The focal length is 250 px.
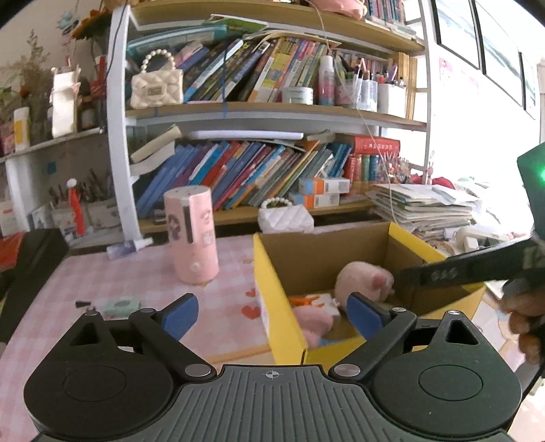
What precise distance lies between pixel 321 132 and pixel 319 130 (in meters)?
0.011

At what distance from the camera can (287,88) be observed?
57.0cm

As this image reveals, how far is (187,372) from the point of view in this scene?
0.058 metres

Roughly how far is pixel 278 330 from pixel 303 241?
0.511ft

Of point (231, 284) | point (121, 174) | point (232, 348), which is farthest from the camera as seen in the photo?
point (121, 174)

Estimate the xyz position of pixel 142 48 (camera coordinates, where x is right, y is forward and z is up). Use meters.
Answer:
(-0.310, 0.420, 0.443)

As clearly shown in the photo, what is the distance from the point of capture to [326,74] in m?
0.592

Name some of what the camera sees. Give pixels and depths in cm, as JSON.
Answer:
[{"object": "pink cylinder", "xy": [192, 234], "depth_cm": 39.4}, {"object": "bookshelf", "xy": [272, 116], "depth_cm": 66.7}, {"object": "small mint case", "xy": [120, 304], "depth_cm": 33.8}, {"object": "pink checked bench", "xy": [135, 272], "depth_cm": 45.9}]

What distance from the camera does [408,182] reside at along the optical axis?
31.57 inches

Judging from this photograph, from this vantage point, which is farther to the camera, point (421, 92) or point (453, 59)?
point (453, 59)

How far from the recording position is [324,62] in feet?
1.905

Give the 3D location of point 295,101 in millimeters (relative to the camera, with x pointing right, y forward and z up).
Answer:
(54, 573, 334)

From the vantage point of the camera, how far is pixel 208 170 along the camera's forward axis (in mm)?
634

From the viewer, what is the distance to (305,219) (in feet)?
1.995

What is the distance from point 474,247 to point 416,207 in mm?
184

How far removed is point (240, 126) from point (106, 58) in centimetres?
45.4

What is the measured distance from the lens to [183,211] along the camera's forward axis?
0.376m

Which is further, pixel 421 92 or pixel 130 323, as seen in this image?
pixel 421 92
